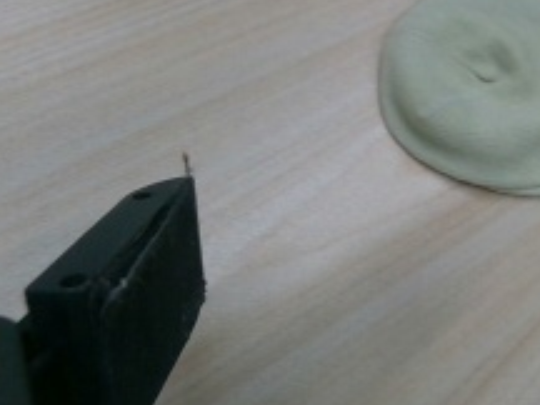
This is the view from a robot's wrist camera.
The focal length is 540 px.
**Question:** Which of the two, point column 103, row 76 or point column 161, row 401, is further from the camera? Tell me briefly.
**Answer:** It would be point column 103, row 76.

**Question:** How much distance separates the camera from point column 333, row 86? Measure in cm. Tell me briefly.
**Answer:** Looks like 14.9 centimetres.

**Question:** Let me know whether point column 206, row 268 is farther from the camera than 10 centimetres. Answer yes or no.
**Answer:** yes

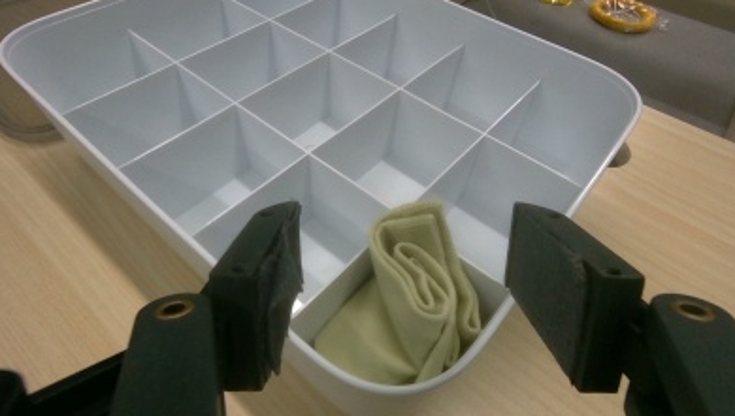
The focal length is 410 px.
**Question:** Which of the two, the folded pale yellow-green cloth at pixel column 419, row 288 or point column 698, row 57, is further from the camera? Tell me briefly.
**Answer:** It would be point column 698, row 57.

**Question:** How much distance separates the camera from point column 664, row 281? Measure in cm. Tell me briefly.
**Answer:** Looks like 24.9 centimetres.

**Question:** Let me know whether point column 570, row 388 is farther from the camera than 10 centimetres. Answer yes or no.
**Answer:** yes

